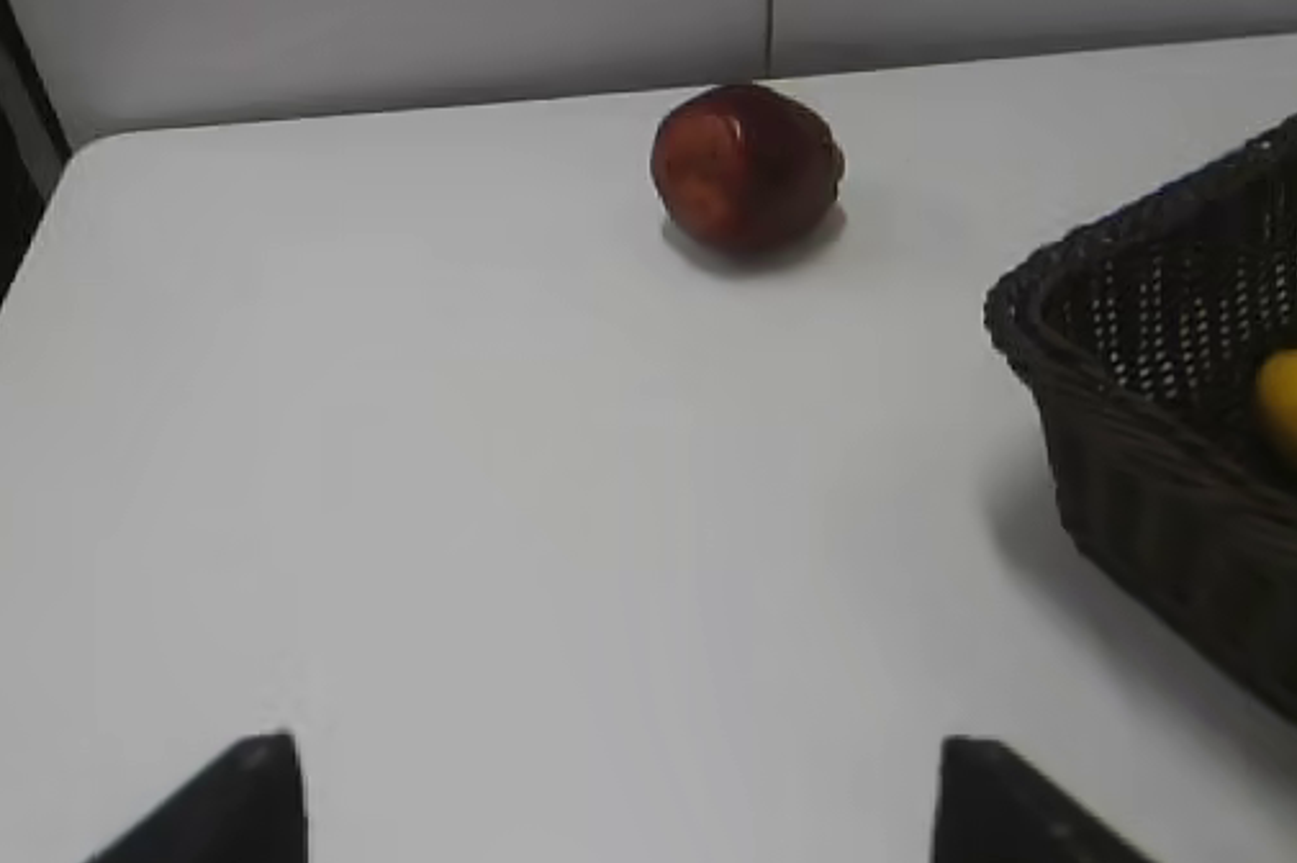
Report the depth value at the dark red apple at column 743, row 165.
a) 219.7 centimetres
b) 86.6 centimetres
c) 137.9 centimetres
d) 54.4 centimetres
d

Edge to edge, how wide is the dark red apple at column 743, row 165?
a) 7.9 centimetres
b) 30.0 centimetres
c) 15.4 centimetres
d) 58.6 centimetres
a

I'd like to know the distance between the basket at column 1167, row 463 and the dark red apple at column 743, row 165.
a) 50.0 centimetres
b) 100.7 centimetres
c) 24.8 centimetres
c

